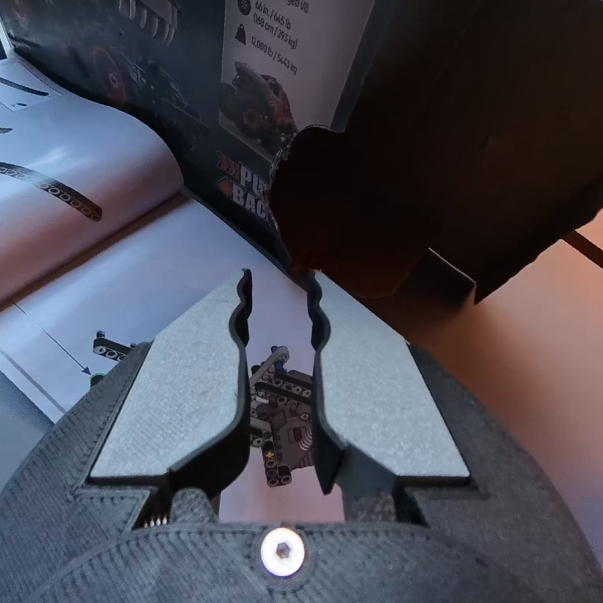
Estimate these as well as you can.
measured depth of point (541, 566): 5.4 cm.
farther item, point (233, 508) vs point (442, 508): Point (233, 508).
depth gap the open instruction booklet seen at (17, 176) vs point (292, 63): 3.1 cm.
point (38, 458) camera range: 6.2 cm.
